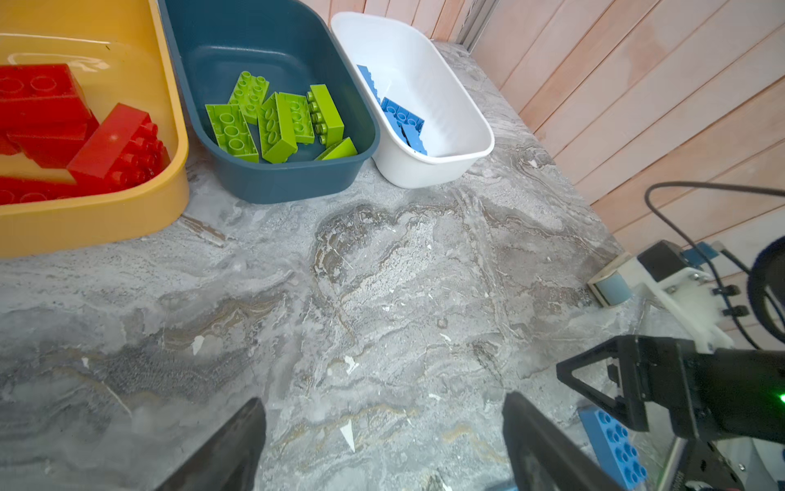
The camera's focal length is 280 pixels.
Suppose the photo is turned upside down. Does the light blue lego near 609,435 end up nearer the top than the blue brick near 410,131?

yes

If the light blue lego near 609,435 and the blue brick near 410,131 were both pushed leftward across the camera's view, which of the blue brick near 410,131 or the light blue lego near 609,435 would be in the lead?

the blue brick

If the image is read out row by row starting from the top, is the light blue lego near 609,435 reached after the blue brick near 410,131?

yes

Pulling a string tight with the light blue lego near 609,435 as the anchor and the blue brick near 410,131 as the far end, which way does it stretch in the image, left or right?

left

